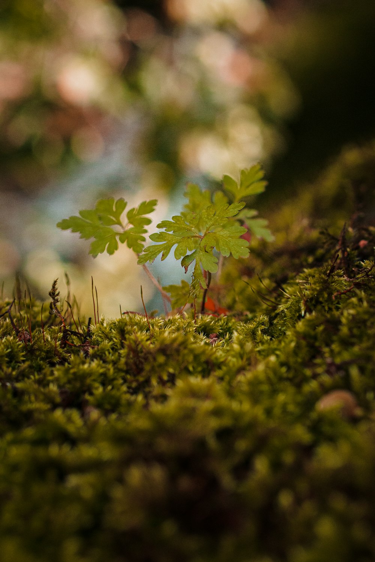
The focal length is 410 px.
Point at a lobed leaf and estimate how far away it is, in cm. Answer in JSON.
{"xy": [110, 220], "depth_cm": 12.4}
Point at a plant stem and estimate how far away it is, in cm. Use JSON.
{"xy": [205, 292], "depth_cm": 12.7}
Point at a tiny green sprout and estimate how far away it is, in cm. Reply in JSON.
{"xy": [184, 230], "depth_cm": 11.4}
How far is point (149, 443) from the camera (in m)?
0.074
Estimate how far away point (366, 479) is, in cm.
6.7
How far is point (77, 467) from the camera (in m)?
0.074
